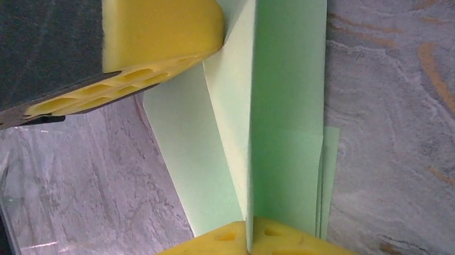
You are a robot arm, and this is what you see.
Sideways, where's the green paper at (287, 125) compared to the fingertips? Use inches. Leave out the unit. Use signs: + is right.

+0.5

